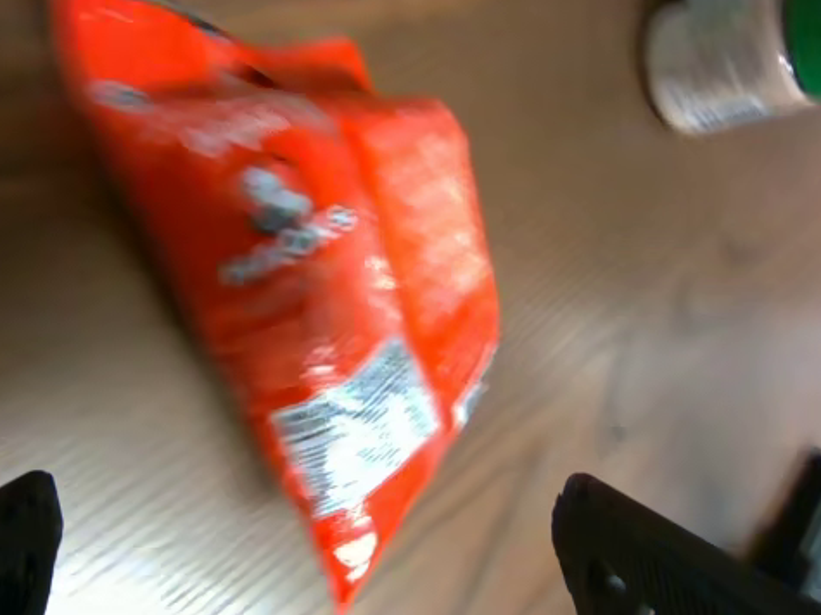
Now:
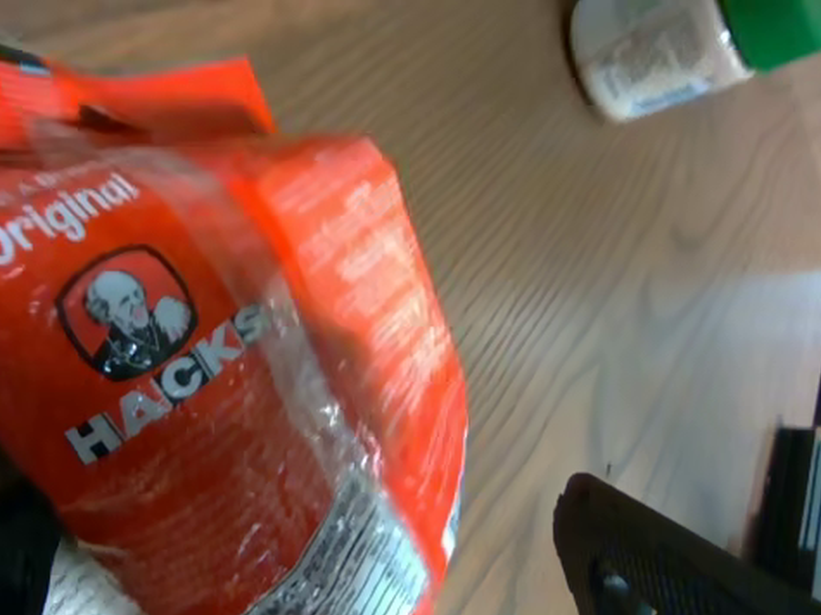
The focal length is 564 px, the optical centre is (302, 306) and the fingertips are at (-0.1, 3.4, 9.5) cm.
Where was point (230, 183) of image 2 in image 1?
[341, 124]
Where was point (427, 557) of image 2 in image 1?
[441, 414]
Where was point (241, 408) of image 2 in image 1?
[329, 270]
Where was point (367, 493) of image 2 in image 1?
[405, 353]
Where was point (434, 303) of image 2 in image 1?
[483, 242]
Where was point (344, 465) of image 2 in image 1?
[392, 328]
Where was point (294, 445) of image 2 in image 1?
[360, 303]
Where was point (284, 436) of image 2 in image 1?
[354, 295]
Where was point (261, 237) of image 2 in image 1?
[357, 163]
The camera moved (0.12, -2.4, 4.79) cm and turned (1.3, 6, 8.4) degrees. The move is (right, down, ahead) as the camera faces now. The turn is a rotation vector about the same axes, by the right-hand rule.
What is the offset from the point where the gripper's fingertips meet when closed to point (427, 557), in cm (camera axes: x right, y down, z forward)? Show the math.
Same point in image 1: (441, 414)
Lens distortion: small
With the camera's turn undone = (441, 414) rotated by (-1.3, -6, -8.4) degrees = (395, 408)
Parallax in y = 408 - 557 = -149 px
Pixels from centre = 408 - 306 = 102 px
Depth = (focal length × move down - pixels from centre × move ahead) / parallax = (564 × (-2.4) - 102 × 4.79) / (-149) = (-1353.6 - 488.58) / (-149) = -1842.18 / (-149) = 12.4 cm
Right of the camera = (x - centre x) × depth / focal length = (427 - 302) × 12.4 / 564 = 2.7 cm
Down from the camera = (y - centre y) × depth / focal length = (557 - 306) × 12.4 / 564 = 5.5 cm
From the fingertips = (right, down, depth) - fingertips = (2.7, 5.5, 12.4) - (-0.1, 3.4, 9.5) = (2.8, 2.1, 2.9) cm
If I closed now, would that point be between the fingertips? no
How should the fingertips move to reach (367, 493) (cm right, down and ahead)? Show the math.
Same point in image 1: (405, 353)
Lens distortion: small
With the camera's turn undone = (405, 353) rotated by (-1.3, -6, -8.4) degrees = (352, 354)
Parallax in y = 354 - 493 = -139 px
Pixels from centre = 354 - 306 = 48 px
Depth = (focal length × move down - pixels from centre × move ahead) / parallax = (564 × (-2.4) - 48 × 4.79) / (-139) = (-1353.6 - 229.92) / (-139) = -1583.52 / (-139) = 11.4 cm
Right of the camera = (x - centre x) × depth / focal length = (367 - 302) × 11.4 / 564 = 1.3 cm
Down from the camera = (y - centre y) × depth / focal length = (493 - 306) × 11.4 / 564 = 3.8 cm
From the fingertips = (right, down, depth) - fingertips = (1.3, 3.8, 11.4) - (-0.1, 3.4, 9.5) = (1.4, 0.4, 1.9) cm
If I closed now, would that point be between the fingertips? no
